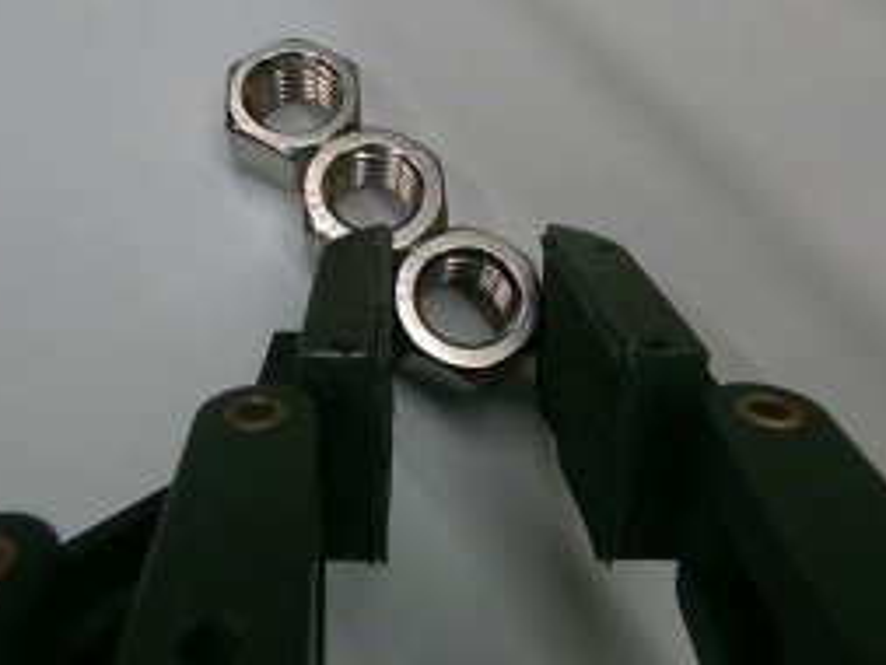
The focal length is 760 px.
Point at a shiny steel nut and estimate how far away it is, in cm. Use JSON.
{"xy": [288, 75], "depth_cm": 12.7}
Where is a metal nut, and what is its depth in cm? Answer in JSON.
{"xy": [365, 159], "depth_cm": 10.3}
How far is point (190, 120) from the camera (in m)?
0.126
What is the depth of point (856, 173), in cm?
13.0
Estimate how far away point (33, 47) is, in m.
0.131
